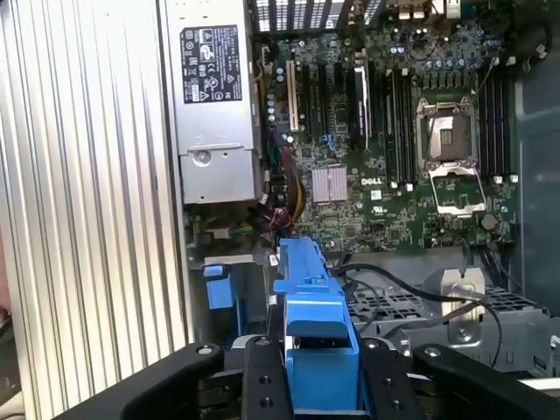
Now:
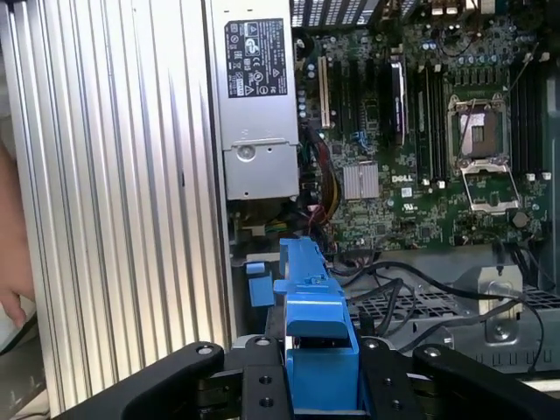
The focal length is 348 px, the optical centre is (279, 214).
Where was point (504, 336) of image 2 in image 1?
[467, 338]
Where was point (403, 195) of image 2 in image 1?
[373, 198]
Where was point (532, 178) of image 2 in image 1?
[499, 181]
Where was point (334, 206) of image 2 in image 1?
[299, 209]
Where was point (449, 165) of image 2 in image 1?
[418, 168]
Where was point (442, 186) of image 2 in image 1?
[410, 189]
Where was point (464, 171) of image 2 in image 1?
[432, 173]
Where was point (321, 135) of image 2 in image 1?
[290, 138]
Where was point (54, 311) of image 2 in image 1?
[30, 313]
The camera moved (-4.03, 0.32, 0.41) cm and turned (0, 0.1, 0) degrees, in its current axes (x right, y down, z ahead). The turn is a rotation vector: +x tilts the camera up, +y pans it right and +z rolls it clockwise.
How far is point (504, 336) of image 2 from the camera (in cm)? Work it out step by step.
Same point in image 1: (467, 338)
Lens distortion: small
With the camera's turn undone = (467, 338) rotated by (0, -0.1, 0) degrees = (466, 338)
Parallax in x = 466 - 504 = -38 px
Pixels from centre = 466 - 279 = 187 px
Depth = (focal length × move right - pixels from centre × move ahead) / parallax = (348 × (-4.03) - 187 × 0.41) / (-38) = (-1402.44 - 76.67) / (-38) = -1479.11 / (-38) = 38.9 cm
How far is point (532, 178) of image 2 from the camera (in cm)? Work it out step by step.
Same point in image 1: (499, 181)
Lens distortion: small
With the camera's turn undone = (499, 181) rotated by (0, -0.1, 0) degrees = (498, 181)
Parallax in x = 498 - 532 = -34 px
Pixels from centre = 498 - 279 = 219 px
Depth = (focal length × move right - pixels from centre × move ahead) / parallax = (348 × (-4.03) - 219 × 0.41) / (-34) = (-1402.44 - 89.79) / (-34) = -1492.23 / (-34) = 43.9 cm
